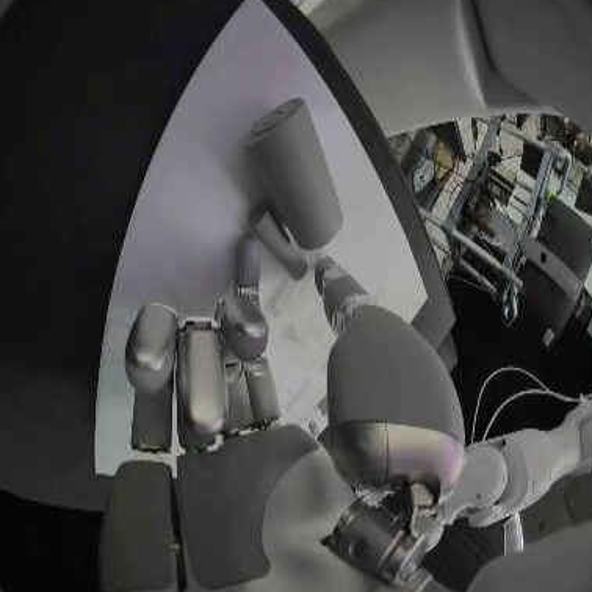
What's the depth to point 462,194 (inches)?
34.0 inches.
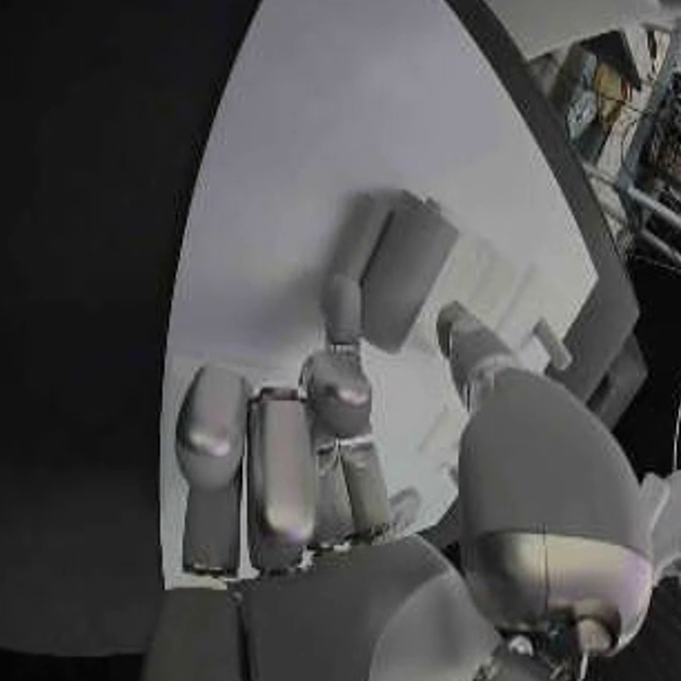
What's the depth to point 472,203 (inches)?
6.0 inches.
